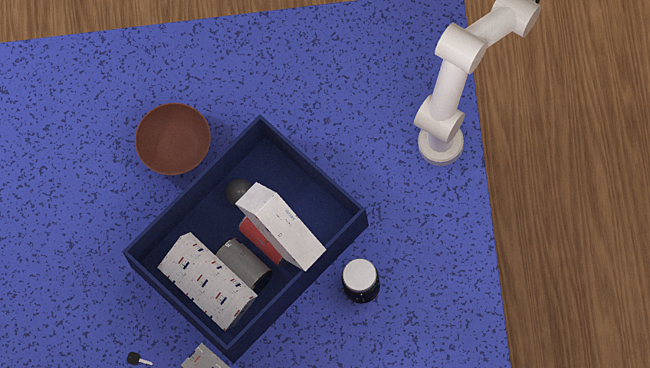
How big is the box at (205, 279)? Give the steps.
True size: about 20.0 cm
Opposite edges: (171, 247), (242, 314)
Size in the image = sqrt((242 - 171)^2 + (314 - 247)^2) = 98 px
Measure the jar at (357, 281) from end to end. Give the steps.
True size: about 7.4 cm
Opposite edges: (342, 285), (378, 276)
Size in the image = sqrt((378 - 342)^2 + (285 - 276)^2) = 37 px
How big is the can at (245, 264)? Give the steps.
True size: about 12.2 cm
Opposite edges: (223, 243), (266, 285)
Size in the image = sqrt((266 - 223)^2 + (285 - 243)^2) = 60 px
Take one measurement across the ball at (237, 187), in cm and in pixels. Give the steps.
True size: about 5.4 cm
Opposite edges: (228, 200), (244, 179)
Size in the image = sqrt((244 - 228)^2 + (200 - 179)^2) = 26 px
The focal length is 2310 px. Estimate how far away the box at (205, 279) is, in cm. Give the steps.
Depth = focal length * true size / size in the image = 2310 * 20.0 / 98 = 471.4 cm
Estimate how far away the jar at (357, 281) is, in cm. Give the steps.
Depth = focal length * true size / size in the image = 2310 * 7.4 / 37 = 462.0 cm
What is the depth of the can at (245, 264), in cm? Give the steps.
Depth = focal length * true size / size in the image = 2310 * 12.2 / 60 = 469.7 cm
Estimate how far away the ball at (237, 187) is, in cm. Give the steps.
Depth = focal length * true size / size in the image = 2310 * 5.4 / 26 = 479.8 cm
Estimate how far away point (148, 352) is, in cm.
472.6
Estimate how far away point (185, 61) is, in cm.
491.0
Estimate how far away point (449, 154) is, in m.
4.77
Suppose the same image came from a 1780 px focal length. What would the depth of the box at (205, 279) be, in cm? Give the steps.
Depth = focal length * true size / size in the image = 1780 * 20.0 / 98 = 363.3 cm
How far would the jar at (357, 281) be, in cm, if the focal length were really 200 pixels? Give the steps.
Depth = focal length * true size / size in the image = 200 * 7.4 / 37 = 40.0 cm
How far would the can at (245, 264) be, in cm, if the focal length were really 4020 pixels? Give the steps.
Depth = focal length * true size / size in the image = 4020 * 12.2 / 60 = 817.4 cm
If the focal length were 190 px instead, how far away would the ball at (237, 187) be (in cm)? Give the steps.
Depth = focal length * true size / size in the image = 190 * 5.4 / 26 = 39.5 cm
